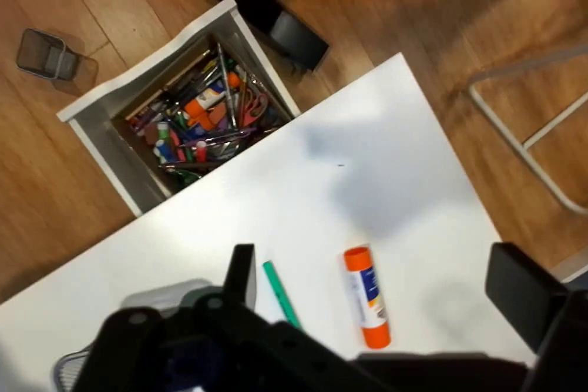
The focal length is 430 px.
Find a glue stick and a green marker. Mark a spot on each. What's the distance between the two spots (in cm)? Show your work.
Glue stick: pixel (366, 296), depth: about 43.0 cm
Green marker: pixel (281, 294), depth: about 44.9 cm
Gap across the image: about 8.6 cm
Depth gap = 44.9 - 43.0 = 1.9 cm
Total distance = sqrt(gap across the image^2 + depth gap^2) = sqrt(8.6^2 + 1.9^2) = 8.8 cm
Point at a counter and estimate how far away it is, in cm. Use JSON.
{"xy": [252, 206], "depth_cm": 44.5}
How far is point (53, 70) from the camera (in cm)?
107.4
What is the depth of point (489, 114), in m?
1.147
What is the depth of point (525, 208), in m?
1.229
